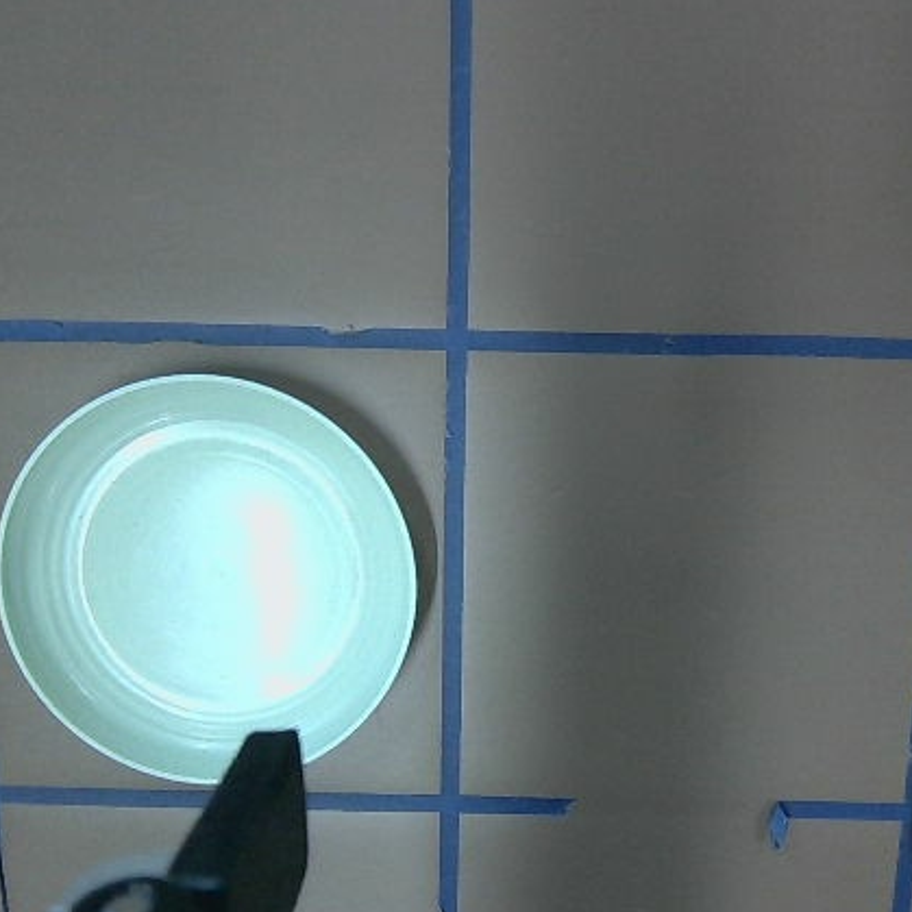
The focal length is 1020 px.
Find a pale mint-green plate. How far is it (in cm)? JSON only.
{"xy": [203, 569], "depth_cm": 49.9}
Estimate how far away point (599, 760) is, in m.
0.52
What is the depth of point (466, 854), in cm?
53.1
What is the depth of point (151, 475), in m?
0.49
